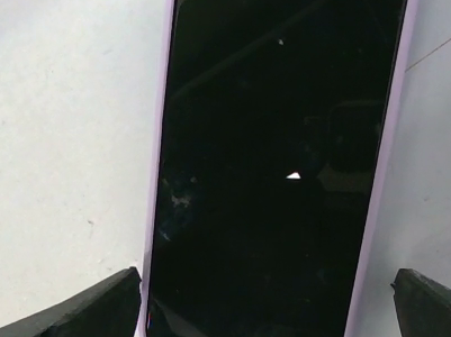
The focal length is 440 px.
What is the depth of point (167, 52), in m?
0.144
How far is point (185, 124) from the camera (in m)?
0.145
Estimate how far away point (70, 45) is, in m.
0.154
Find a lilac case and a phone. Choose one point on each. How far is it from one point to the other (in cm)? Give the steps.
Lilac case: pixel (359, 284), depth ≈ 14.6 cm
Phone: pixel (286, 49), depth ≈ 13.5 cm
Difference across the image ≈ 7.8 cm
Depth difference = 14.6 − 13.5 = 1.1 cm
Distance = √(difference across the image² + depth difference²) = √(7.8² + 1.1²) = 7.9 cm
